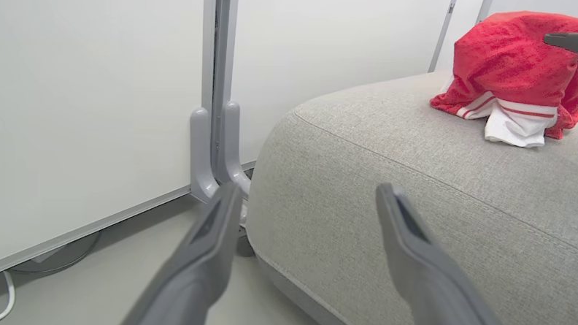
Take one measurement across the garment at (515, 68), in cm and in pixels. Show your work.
Actual size ≈ 14.7 cm
Opposite edges: (498, 140), (530, 12)
Size in the image = √((530 - 498)² + (140 - 12)²) = 132 px
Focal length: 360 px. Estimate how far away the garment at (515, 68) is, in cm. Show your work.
Depth = focal length · actual size / size in the image = 360 · 14.7 / 132 = 40.1 cm
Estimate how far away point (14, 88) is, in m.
0.430
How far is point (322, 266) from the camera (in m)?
0.456
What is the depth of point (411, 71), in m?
1.395
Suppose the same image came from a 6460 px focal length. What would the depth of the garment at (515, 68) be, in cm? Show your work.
Depth = focal length · actual size / size in the image = 6460 · 14.7 / 132 = 719.4 cm
